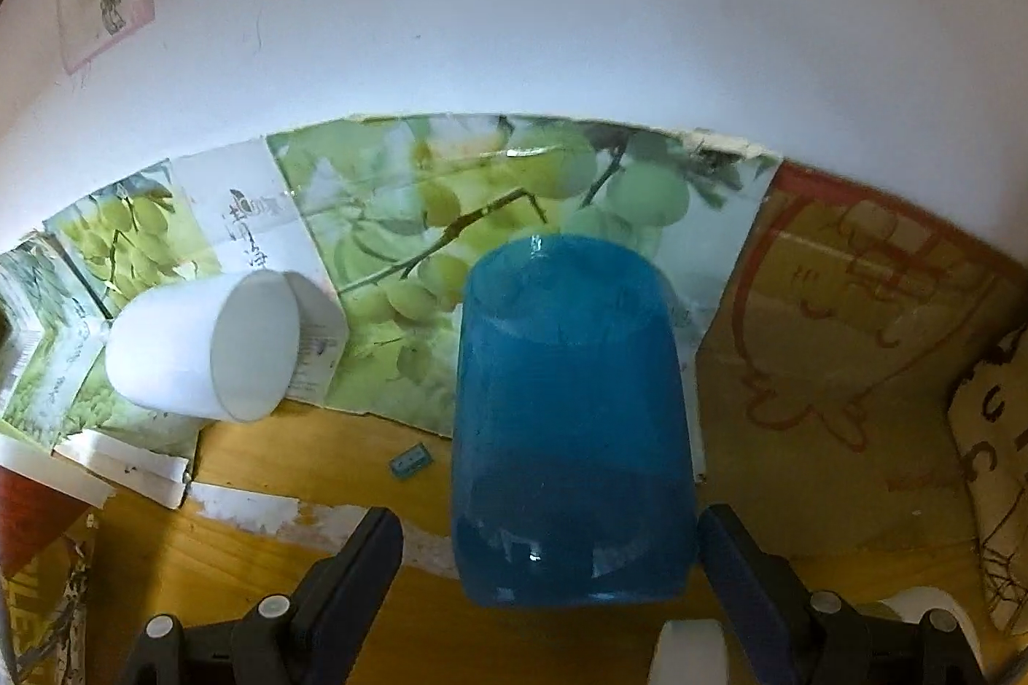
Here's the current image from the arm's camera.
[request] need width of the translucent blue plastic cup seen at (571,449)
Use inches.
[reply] 2.5
